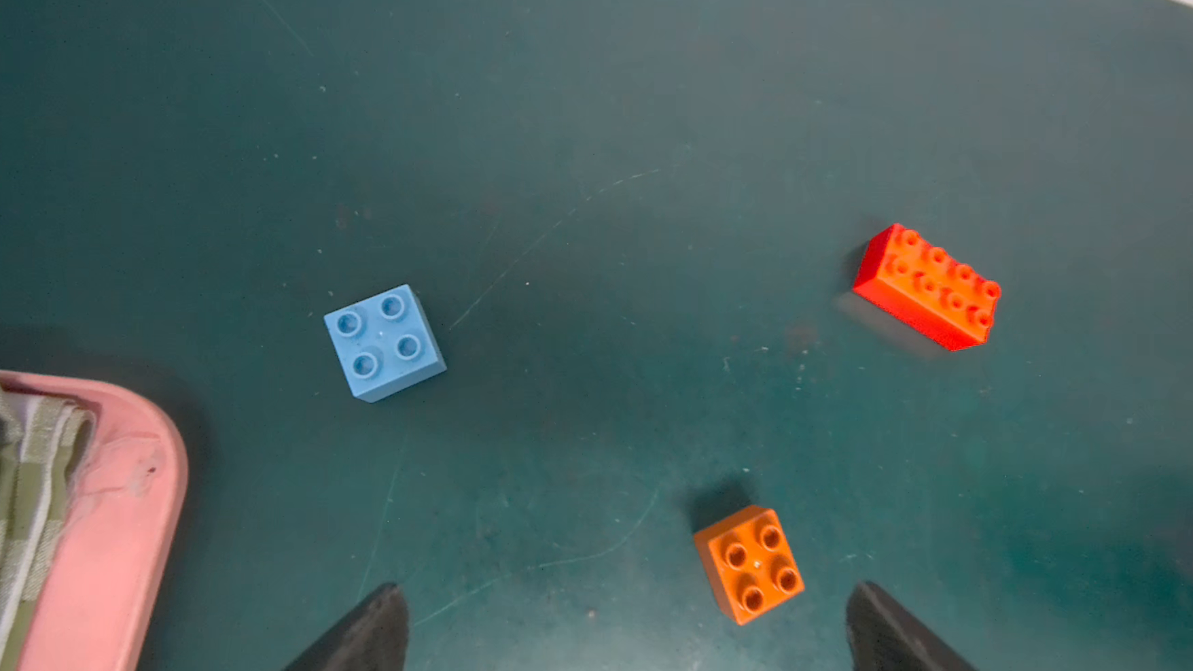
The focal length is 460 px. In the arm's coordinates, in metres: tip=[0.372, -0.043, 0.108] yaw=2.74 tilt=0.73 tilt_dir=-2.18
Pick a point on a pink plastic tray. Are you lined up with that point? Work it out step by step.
Pink plastic tray: at (101, 564)
Going straight down, the gripper lands at: (584, 554)
Gap right in the picture ≈ -0.166 m
Gap up in the picture ≈ 0.001 m
Picture right, in the arm's axes = (cos(yaw), sin(yaw)) = (cos(2.74), sin(2.74)) = (-0.920, 0.391)
Picture up, in the arm's axes = (-sin(yaw), cos(yaw)) = (-0.391, -0.920)
Move = gap right · picture right + gap up · picture up = -0.166 · (-0.920, 0.391) + 0.001 · (-0.391, -0.920) = (0.152, -0.066) m
Target = tip + move = (0.372, -0.043) + (0.152, -0.066) = (0.524, -0.109) m
Length of the move = √(0.152² + (-0.066)²) = 0.166 m
Lined up (within 0.02 m)? 0.166 ≥ 0.02, so no
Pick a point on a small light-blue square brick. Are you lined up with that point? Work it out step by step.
Small light-blue square brick: at (382, 342)
Going straight down, the gripper lands at: (584, 554)
Gap right in the picture ≈ -0.081 m
Gap up in the picture ≈ 0.076 m
Picture right, in the arm's axes = (cos(yaw), sin(yaw)) = (cos(2.74), sin(2.74)) = (-0.920, 0.391)
Picture up, in the arm's axes = (-sin(yaw), cos(yaw)) = (-0.391, -0.920)
Move = gap right · picture right + gap up · picture up = -0.081 · (-0.920, 0.391) + 0.076 · (-0.391, -0.920) = (0.045, -0.102) m
Target = tip + move = (0.372, -0.043) + (0.045, -0.102) = (0.417, -0.145) m
Length of the move = √(0.045² + (-0.102)²) = 0.111 m
Lined up (within 0.02 m)? 0.111 ≥ 0.02, so no
